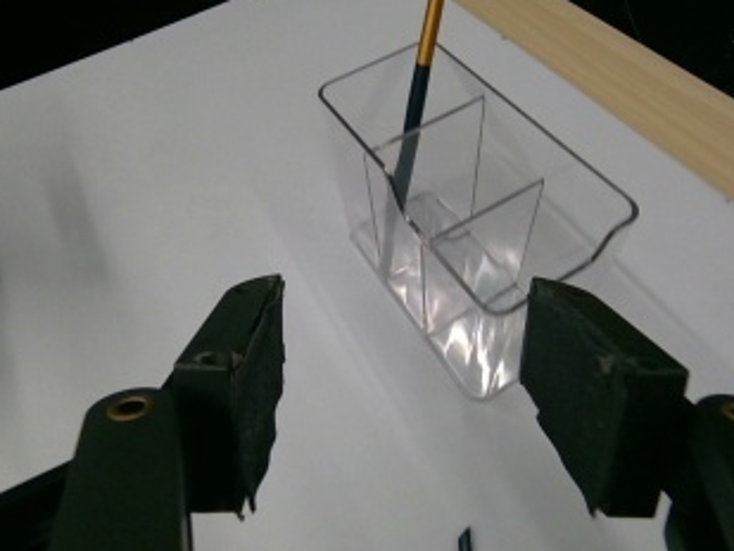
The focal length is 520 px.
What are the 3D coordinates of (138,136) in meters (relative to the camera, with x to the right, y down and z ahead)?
(-0.172, -0.105, 0.383)

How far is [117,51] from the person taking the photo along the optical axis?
17.50 inches

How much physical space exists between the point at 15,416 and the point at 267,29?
350mm

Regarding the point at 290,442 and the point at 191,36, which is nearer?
the point at 290,442

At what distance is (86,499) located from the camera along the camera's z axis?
51mm

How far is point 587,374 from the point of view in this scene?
80 mm

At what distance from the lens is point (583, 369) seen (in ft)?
0.268

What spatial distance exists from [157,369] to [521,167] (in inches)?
8.26

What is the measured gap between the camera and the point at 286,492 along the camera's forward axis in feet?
0.764

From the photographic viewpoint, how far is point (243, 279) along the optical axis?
11.91 inches

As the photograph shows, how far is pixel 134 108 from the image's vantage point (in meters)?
0.402

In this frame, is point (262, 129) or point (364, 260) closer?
point (364, 260)

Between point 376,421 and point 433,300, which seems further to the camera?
point 376,421

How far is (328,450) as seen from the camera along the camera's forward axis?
24.1cm

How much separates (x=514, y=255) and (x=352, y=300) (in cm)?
9.0

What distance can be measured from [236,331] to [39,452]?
0.802 ft

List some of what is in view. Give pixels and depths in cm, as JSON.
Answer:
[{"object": "organiser", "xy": [481, 229], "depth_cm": 21.3}, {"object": "golden handle", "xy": [431, 29], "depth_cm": 22.9}]

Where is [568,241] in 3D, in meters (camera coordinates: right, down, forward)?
(0.084, -0.014, 0.217)
